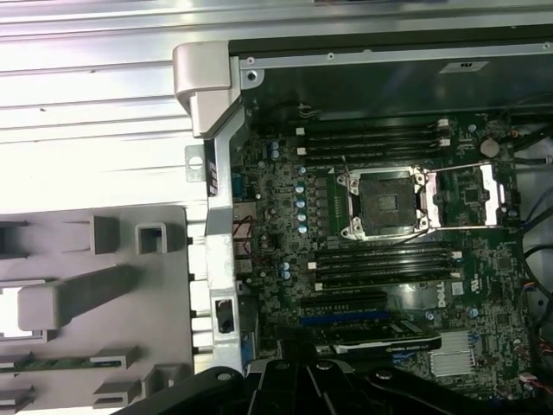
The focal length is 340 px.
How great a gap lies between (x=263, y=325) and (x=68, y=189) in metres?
0.258

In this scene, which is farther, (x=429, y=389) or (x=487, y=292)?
(x=487, y=292)

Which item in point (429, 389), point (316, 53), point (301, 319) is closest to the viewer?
point (429, 389)

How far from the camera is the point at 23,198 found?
14.58 inches

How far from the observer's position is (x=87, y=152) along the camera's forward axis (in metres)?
0.375

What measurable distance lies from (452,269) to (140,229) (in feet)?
1.049

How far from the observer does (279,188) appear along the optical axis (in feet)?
1.178

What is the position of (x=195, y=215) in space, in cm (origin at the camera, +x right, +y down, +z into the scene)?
(-8.8, 0.4, 37.5)

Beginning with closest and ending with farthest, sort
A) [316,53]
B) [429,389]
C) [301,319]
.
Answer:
[429,389] < [316,53] < [301,319]

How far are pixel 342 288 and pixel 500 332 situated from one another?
0.177 meters

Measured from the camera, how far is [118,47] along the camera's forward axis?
38.0 cm

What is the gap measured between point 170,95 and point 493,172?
0.340 m

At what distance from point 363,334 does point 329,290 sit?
64 mm

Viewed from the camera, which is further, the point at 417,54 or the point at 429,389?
the point at 417,54

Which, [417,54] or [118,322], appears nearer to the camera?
[417,54]

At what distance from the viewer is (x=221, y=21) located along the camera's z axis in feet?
1.258

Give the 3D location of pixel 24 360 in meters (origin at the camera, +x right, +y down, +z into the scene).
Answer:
(-0.262, 0.155, 0.351)

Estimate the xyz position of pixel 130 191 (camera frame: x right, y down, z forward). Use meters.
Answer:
(-0.161, -0.022, 0.374)

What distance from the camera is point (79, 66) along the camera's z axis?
0.378 metres

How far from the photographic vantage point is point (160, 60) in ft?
1.247

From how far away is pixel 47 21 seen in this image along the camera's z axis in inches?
14.94

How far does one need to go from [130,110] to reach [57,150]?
0.092 meters

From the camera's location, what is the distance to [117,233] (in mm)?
365
